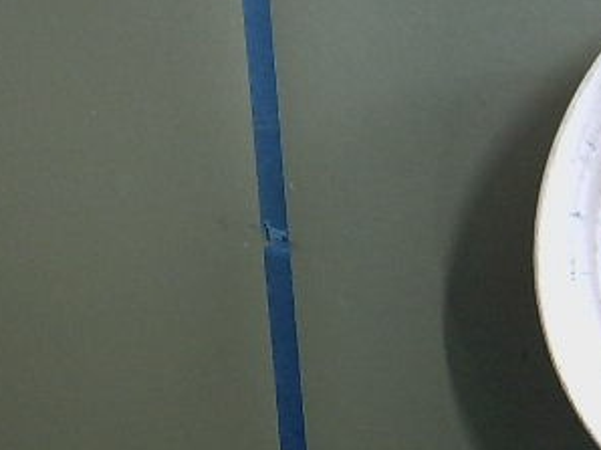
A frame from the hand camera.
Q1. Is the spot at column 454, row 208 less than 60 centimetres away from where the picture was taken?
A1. yes

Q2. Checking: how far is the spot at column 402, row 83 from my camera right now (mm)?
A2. I'd estimate 355 millimetres.

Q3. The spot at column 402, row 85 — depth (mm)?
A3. 355 millimetres or so.

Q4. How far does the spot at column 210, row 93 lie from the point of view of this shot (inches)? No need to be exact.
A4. About 14 inches from the camera.

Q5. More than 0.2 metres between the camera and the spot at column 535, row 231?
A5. yes

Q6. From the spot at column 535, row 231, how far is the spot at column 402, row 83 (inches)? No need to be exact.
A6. Looks like 3 inches.

